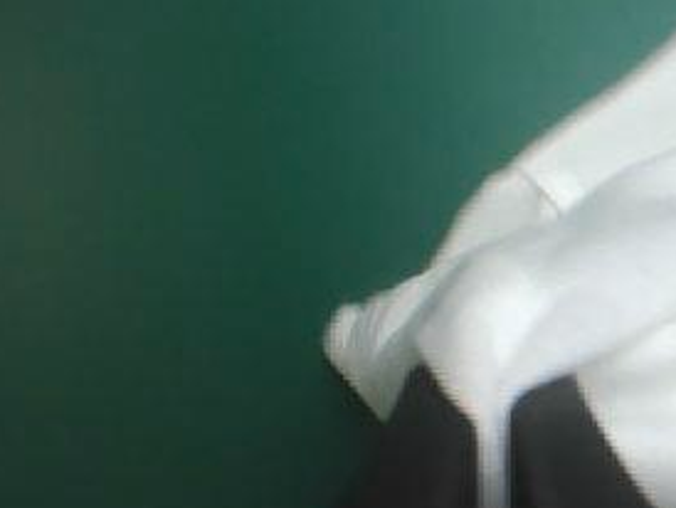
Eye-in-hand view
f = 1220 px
How far are the surface at column 70, row 176 and the surface at column 55, row 77 from each other? Roughly is fine. Say it as you would aloud. Answer: Thirty-eight millimetres
Estimate how far from the lens the surface at column 55, row 77 is. Roughly is fine. Say it as you would aloud. Answer: Four hundred twelve millimetres
What's the z-distance of the surface at column 556, row 112 from the camera? Roughly is fine. Say it as you would aloud. Answer: Three hundred seventy-one millimetres
Estimate depth: the surface at column 376, row 102. Roughly is fine. Say it as you would aloud. Answer: Three hundred eighty-five millimetres
